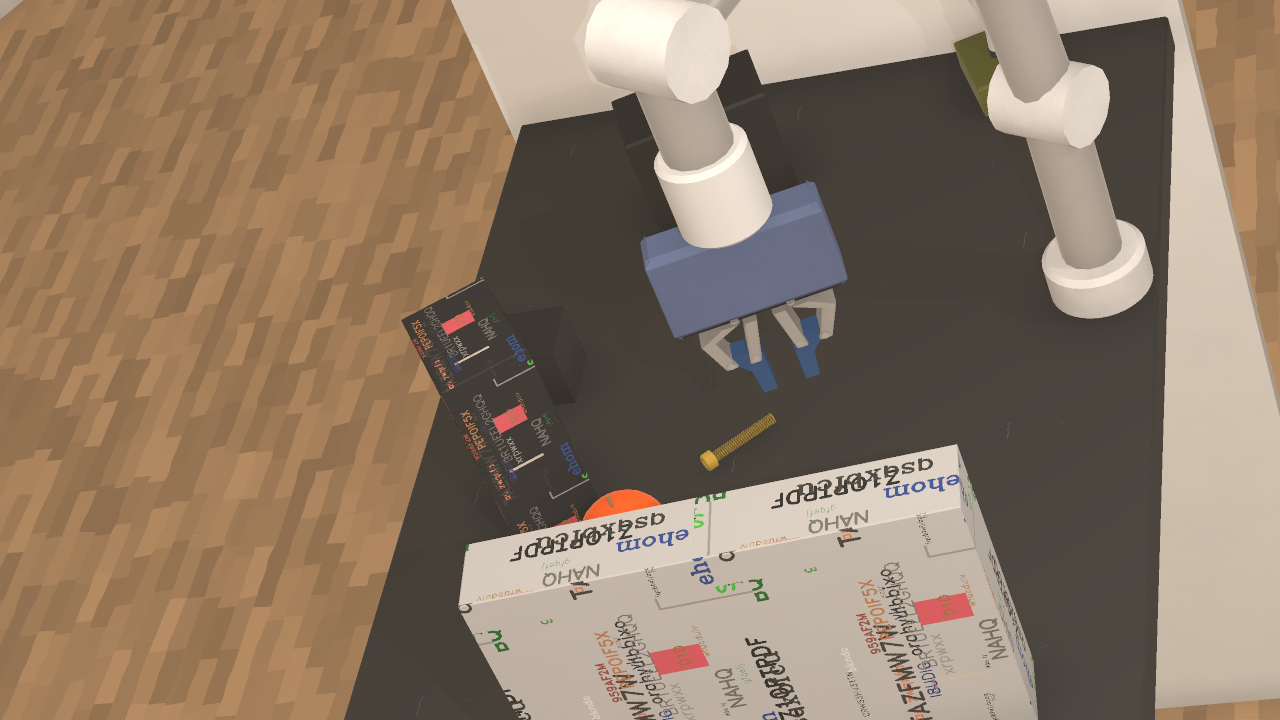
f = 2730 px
> Which is the more distant of the bolt @ column 735, row 442 and point column 519, row 678? Reply in plain English.
It would be the bolt @ column 735, row 442.
> Which is the more distant of the box @ column 501, row 409 and point column 748, row 521? Reply in plain English.
It would be the box @ column 501, row 409.
> Which is the more distant of point column 712, row 670 and point column 578, row 364? Reply in plain English.
It would be point column 578, row 364.
> Let me check the distance from the bolt @ column 735, row 442 to the box @ column 501, row 409. Reply in plain English.
approx 0.18m
> Tell me the distance from the viewpoint to point column 760, row 315. Reply in plain English.
I'd estimate 1.94m.
